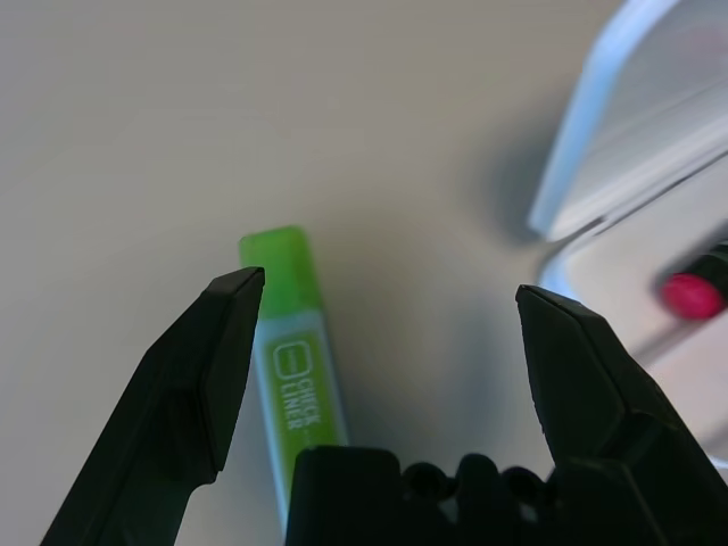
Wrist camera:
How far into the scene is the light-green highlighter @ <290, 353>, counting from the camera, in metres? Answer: Around 0.149 metres.
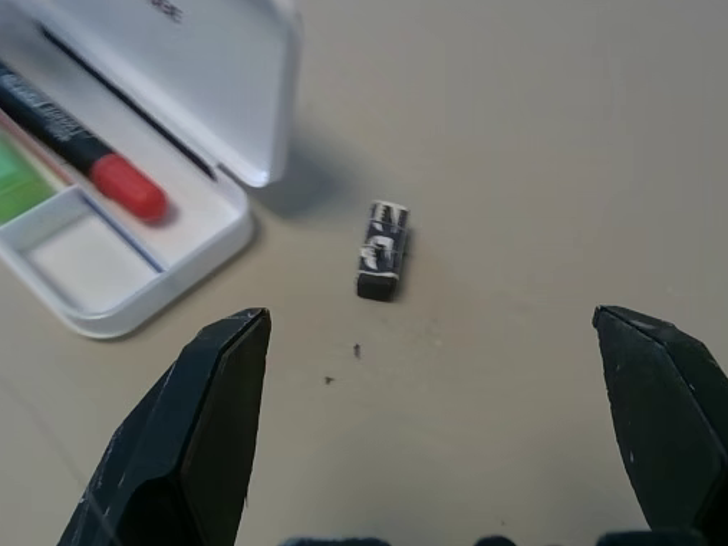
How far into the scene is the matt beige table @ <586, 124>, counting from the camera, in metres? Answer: Around 0.308 metres.
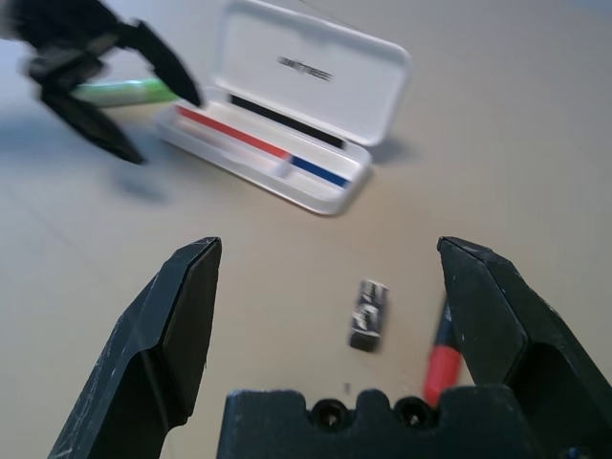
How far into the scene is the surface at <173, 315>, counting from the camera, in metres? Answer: Around 0.083 metres.
